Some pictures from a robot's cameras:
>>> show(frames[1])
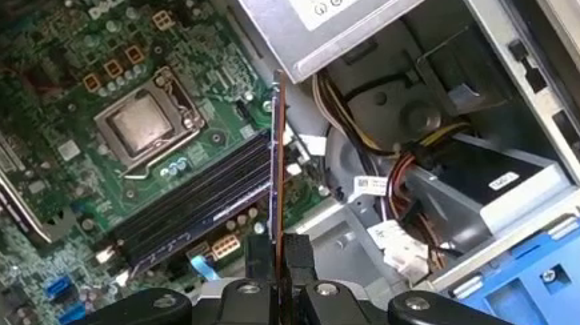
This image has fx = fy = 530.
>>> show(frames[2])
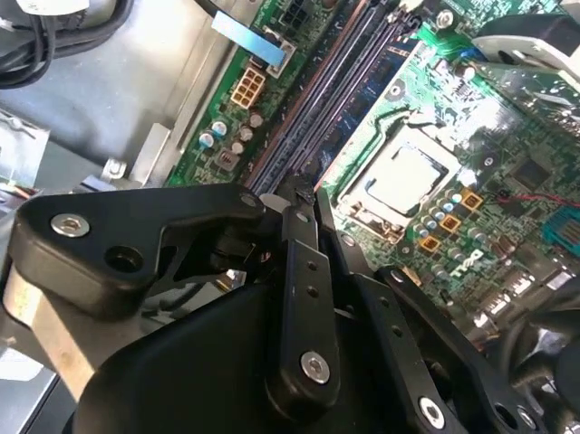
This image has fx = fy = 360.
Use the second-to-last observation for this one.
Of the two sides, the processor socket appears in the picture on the left.
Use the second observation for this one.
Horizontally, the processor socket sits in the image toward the right.
